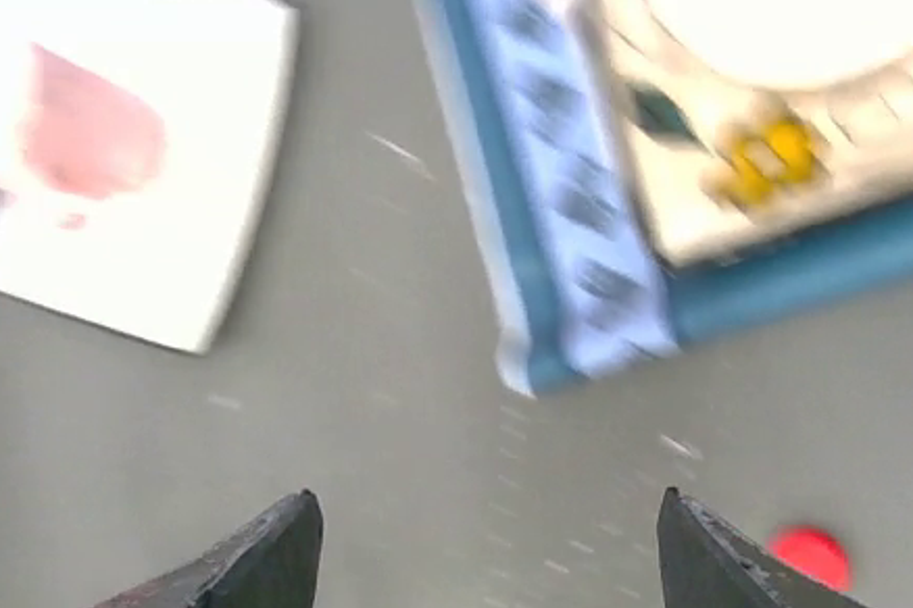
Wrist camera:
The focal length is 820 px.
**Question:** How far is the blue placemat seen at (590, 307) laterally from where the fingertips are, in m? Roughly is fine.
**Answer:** That's 0.04 m to the right.

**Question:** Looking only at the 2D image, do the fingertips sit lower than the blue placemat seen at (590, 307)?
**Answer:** Yes.

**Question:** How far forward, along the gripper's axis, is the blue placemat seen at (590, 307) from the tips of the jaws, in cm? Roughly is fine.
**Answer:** Approximately 20 cm.

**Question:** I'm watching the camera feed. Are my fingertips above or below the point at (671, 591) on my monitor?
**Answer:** In the frame, the fingertips are above the point at (671, 591).

